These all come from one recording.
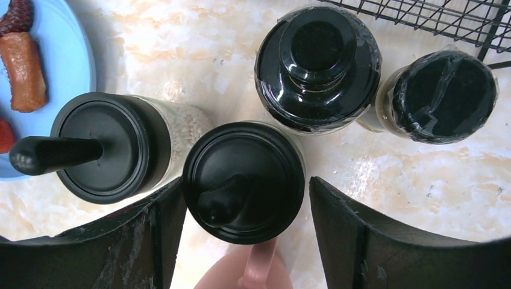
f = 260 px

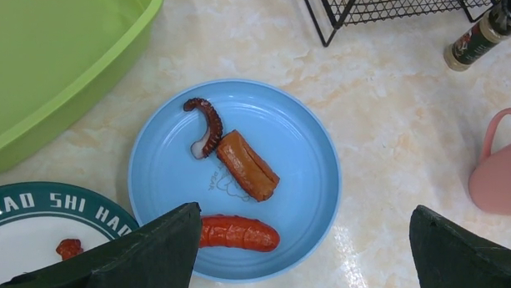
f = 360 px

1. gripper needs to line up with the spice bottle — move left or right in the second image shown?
Right.
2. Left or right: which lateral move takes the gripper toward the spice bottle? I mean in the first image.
Left.
